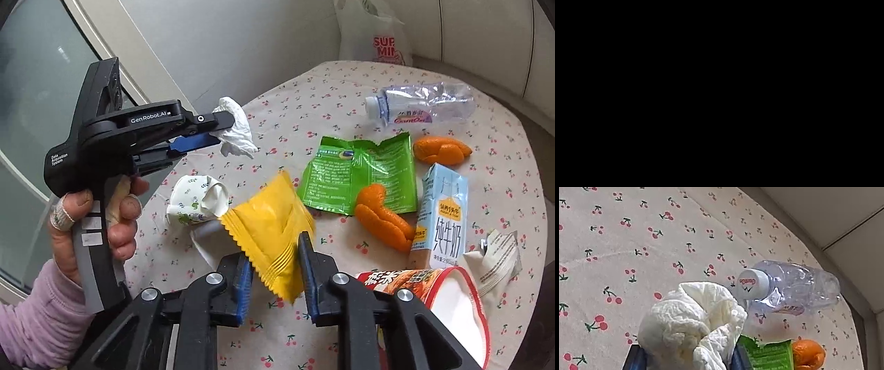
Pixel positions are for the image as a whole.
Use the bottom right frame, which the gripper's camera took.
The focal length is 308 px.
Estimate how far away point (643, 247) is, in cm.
28.3
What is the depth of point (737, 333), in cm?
11.5
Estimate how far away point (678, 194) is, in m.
0.359
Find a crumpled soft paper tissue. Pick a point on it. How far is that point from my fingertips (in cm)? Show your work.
Where the fingertips would meet: pixel (685, 360), depth ≈ 13.1 cm
Crumpled soft paper tissue: pixel (693, 344), depth ≈ 10.9 cm
Ahead = object depth - fingertip depth = 10.9 - 13.1 = -2.2 cm
Right of the fingertips ≈ 0.3 cm
Down from the fingertips ≈ -1.2 cm
Distance = √(ahead² + right² + down²) = √((-2.2)² + 0.3² + (-1.2)²) = 2.5 cm
